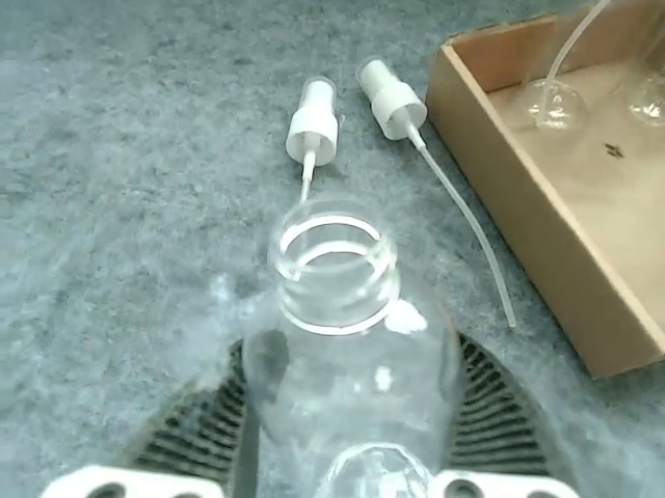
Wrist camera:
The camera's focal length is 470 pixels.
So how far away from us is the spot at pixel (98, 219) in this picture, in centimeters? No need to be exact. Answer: 20
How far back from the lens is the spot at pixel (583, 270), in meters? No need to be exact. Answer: 0.17
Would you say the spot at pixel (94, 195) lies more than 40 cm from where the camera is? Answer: nope
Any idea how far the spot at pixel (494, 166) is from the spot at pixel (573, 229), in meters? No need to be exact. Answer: 0.05
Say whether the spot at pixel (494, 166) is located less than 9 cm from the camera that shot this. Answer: nope
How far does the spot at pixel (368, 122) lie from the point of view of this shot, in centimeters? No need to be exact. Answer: 24
